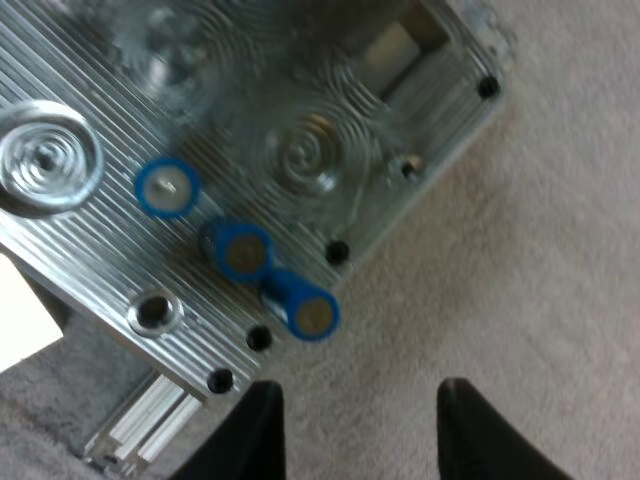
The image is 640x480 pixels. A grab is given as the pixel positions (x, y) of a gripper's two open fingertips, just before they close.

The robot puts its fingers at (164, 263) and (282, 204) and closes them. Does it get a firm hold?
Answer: Yes

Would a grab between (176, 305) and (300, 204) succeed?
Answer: Yes

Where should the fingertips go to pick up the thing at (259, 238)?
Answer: [[194, 287], [263, 195]]

